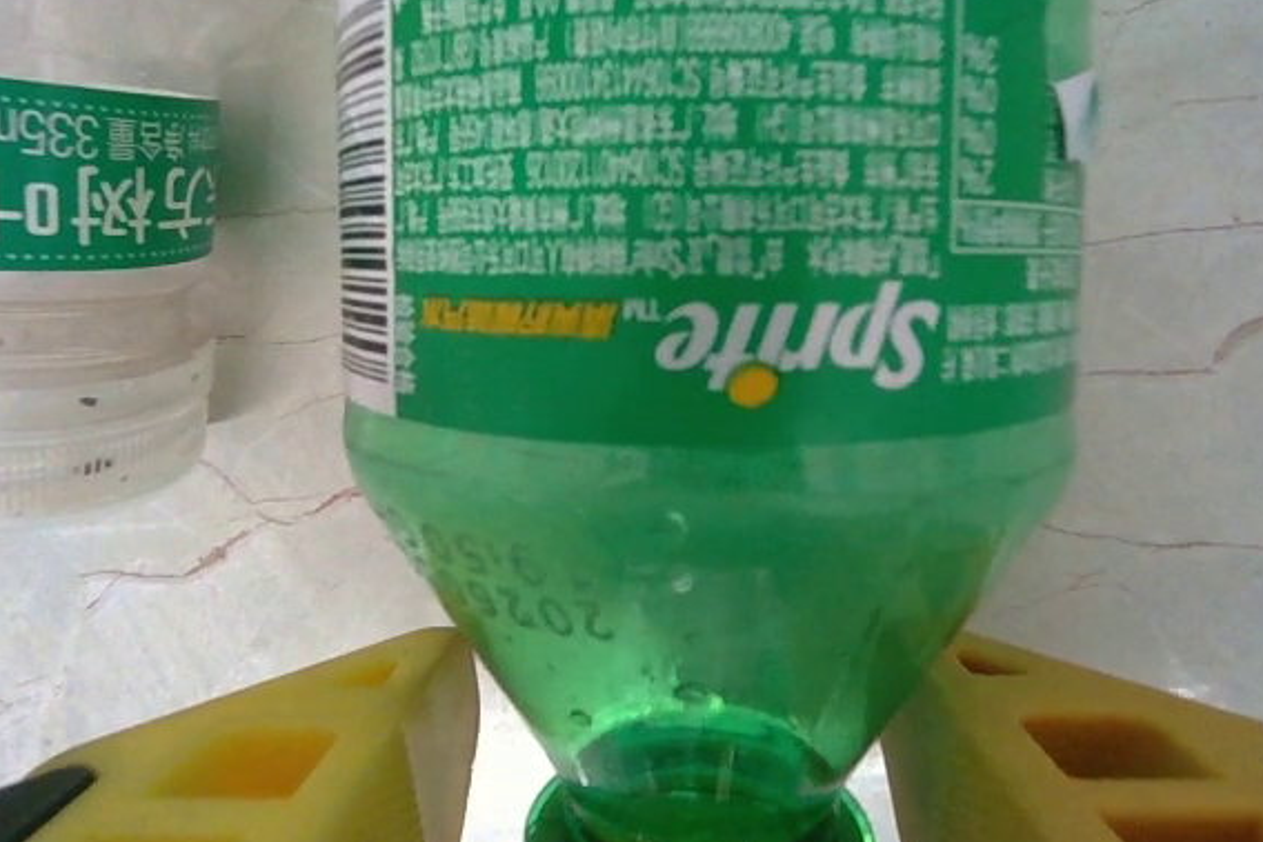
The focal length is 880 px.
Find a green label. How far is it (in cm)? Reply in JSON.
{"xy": [83, 254], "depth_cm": 8.9}
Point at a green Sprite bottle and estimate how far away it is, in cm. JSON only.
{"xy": [717, 276], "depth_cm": 5.7}
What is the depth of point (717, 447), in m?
0.06
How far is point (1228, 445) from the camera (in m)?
0.10
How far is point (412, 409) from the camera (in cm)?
6.6
